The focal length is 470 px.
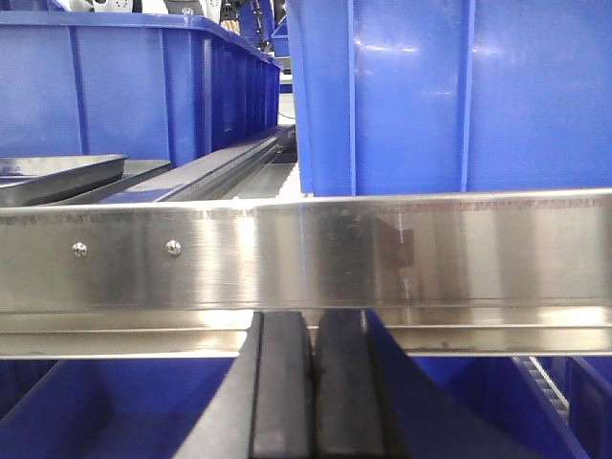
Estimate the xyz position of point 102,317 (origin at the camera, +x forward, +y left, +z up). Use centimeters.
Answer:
(28.5, 12.1, -6.3)

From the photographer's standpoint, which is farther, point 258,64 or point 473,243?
point 258,64

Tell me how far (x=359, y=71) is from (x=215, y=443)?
248mm

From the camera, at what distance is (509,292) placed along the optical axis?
0.265 meters

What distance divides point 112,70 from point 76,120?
70mm

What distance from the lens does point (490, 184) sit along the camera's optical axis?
29.3 centimetres

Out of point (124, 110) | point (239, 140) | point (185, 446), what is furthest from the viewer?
point (239, 140)

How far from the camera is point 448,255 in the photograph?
26.3 cm

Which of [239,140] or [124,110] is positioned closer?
[124,110]

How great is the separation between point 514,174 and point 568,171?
0.032 meters

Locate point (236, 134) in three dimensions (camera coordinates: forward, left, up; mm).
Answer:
(700, 101, 118)

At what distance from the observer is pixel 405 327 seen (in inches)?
10.73

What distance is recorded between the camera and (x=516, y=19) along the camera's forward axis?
0.882 ft

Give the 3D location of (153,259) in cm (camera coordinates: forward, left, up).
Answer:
(27.5, 8.8, -2.7)

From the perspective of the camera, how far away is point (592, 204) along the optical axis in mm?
253

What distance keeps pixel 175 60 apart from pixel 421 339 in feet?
1.297

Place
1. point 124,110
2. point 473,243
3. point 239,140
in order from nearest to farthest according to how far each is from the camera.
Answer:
point 473,243 < point 124,110 < point 239,140

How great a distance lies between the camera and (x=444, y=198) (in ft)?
0.836

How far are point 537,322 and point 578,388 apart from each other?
2.187 feet

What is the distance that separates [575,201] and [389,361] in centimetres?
21.1

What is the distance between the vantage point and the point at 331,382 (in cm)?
8.4

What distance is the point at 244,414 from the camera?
76 millimetres

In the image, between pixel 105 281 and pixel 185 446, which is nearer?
pixel 185 446
